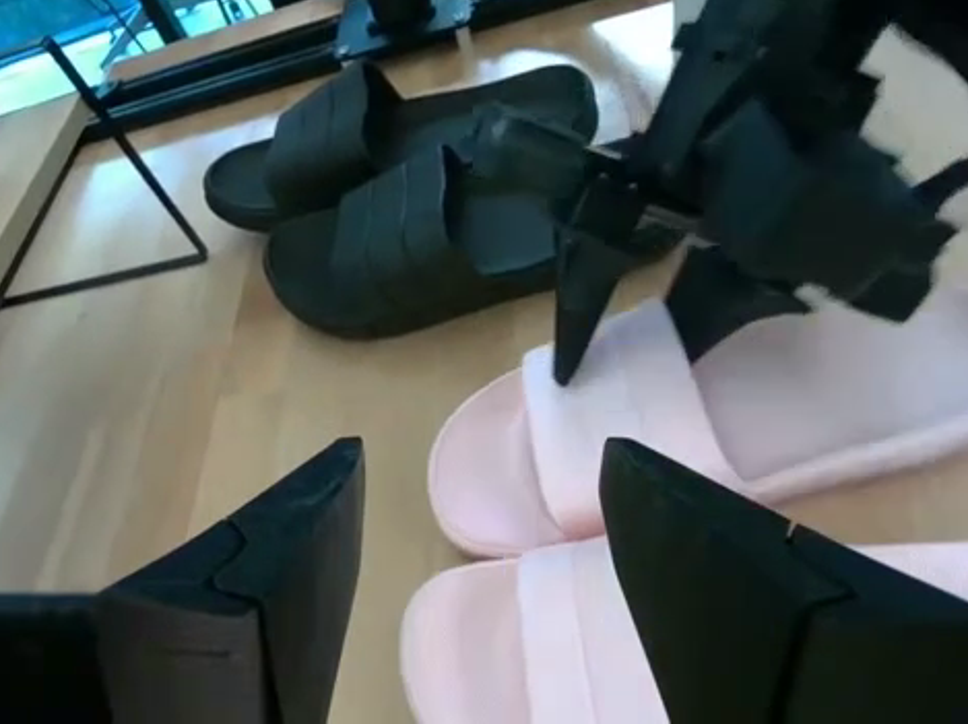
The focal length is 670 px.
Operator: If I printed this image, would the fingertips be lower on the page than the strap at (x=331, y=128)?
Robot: yes
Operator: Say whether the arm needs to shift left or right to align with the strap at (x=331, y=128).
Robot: left
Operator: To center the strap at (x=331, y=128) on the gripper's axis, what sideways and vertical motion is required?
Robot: 0.066 metres left / 0.048 metres up
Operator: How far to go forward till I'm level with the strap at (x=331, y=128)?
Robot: 0.372 metres
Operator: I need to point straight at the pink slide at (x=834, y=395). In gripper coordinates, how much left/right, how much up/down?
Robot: 0.182 metres right / 0.063 metres down
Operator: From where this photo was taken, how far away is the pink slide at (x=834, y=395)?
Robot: 0.302 metres
